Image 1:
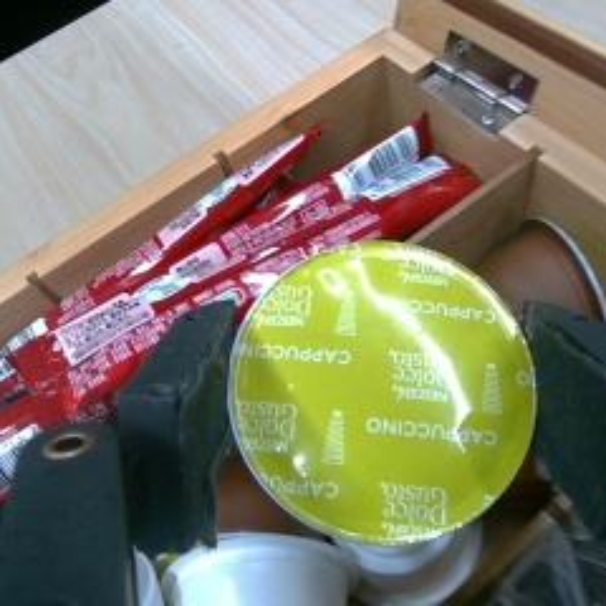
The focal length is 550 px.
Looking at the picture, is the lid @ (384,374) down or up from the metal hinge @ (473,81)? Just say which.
down

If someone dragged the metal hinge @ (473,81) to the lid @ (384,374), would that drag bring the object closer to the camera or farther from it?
closer

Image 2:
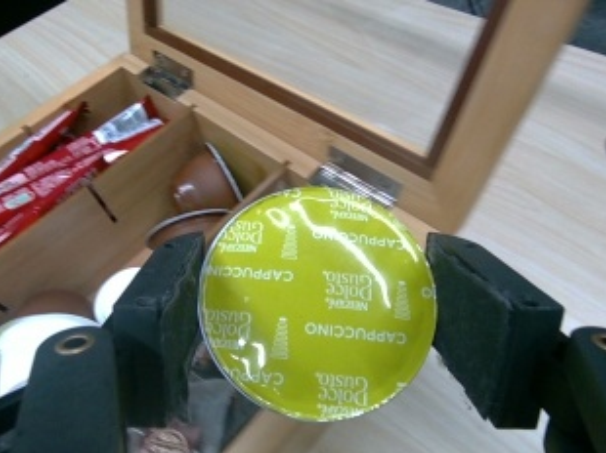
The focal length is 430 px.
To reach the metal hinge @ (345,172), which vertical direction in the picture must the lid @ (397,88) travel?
down

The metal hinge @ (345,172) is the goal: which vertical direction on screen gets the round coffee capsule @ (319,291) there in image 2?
up

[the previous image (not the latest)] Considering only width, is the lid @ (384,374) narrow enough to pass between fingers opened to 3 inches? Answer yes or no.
yes

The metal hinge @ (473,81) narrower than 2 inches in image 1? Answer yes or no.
yes

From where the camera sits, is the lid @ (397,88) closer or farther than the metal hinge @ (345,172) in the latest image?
farther

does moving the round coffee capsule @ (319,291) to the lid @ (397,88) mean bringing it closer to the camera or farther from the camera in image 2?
farther

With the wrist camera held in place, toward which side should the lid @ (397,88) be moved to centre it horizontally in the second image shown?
left

